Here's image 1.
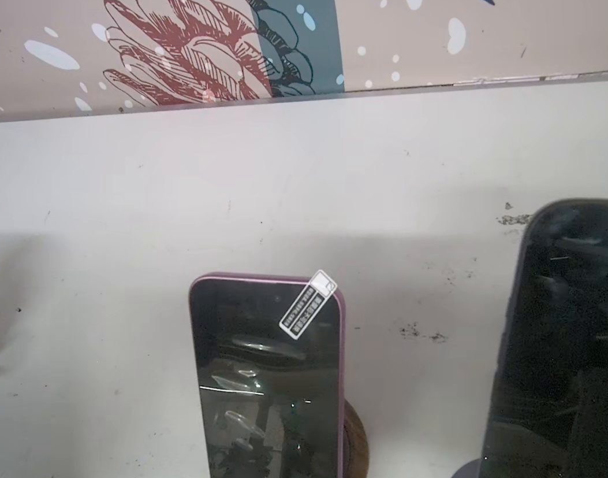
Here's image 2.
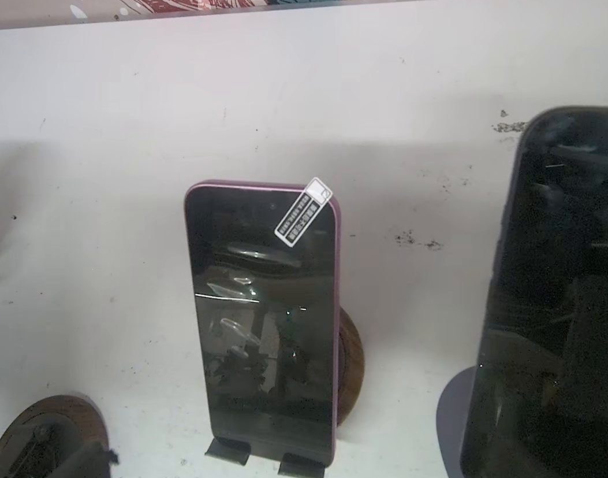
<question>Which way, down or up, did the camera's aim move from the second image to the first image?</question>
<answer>up</answer>
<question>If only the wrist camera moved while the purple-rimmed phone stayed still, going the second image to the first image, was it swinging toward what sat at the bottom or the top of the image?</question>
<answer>the top</answer>
